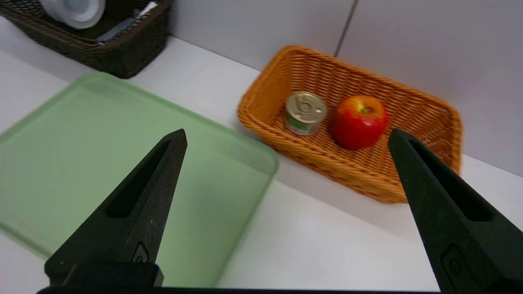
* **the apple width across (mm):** 73
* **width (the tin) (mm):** 63
